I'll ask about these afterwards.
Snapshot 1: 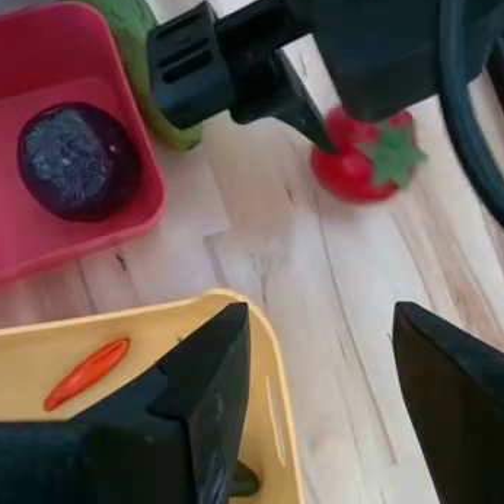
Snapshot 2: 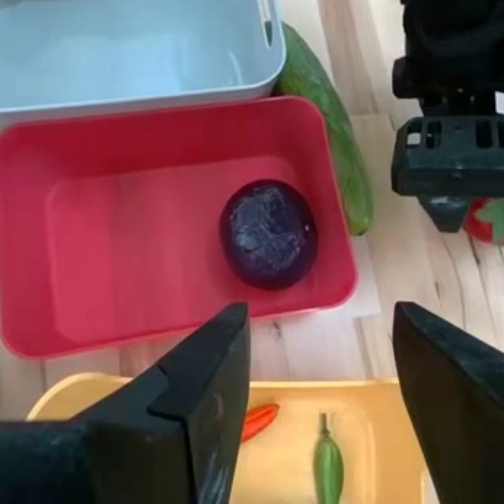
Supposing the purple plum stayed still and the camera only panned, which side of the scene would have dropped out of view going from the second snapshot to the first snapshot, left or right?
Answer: left
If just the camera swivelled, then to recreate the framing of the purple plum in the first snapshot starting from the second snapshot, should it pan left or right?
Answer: right
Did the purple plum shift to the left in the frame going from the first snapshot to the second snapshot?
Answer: no
